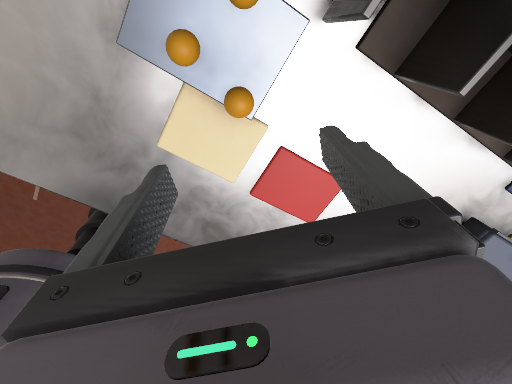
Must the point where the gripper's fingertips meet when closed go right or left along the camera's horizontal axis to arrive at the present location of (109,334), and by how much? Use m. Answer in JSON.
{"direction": "left", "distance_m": 0.023}

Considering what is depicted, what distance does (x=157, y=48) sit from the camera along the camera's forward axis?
302 mm

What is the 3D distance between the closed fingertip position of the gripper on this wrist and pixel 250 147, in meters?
0.199

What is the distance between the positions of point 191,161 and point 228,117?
3.20 inches

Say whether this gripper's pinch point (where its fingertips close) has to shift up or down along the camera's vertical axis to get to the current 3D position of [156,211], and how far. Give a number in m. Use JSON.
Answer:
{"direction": "down", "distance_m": 0.030}

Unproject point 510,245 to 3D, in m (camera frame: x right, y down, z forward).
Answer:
(0.401, 0.084, 0.437)

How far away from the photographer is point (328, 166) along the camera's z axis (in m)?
0.170

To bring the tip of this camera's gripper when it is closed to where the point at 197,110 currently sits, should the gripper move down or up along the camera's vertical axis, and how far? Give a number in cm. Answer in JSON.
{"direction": "up", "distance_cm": 8.4}

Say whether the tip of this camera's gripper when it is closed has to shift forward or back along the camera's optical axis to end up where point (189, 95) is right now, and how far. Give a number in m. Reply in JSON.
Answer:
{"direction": "forward", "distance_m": 0.157}

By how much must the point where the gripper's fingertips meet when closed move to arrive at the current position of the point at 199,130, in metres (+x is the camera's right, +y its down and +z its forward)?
(-0.067, -0.061, 0.180)

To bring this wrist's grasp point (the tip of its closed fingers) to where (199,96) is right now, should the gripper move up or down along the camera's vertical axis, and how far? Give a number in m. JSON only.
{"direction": "up", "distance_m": 0.099}

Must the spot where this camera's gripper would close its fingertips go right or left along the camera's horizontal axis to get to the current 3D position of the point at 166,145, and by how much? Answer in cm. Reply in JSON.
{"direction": "left", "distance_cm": 11.3}

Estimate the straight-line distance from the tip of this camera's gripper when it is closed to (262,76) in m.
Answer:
0.179

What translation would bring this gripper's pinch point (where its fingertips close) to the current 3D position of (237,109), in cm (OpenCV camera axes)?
(-1.4, -7.5, 13.4)

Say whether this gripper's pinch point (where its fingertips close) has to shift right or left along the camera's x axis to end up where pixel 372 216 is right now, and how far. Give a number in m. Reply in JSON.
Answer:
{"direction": "right", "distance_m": 0.037}

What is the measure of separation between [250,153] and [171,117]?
0.113 m

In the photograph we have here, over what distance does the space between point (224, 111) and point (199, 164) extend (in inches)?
3.26

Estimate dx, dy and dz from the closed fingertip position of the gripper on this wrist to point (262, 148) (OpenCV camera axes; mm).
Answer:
(16, -42, 205)

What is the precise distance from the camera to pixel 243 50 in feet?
1.007

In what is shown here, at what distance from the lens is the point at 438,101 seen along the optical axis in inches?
13.98
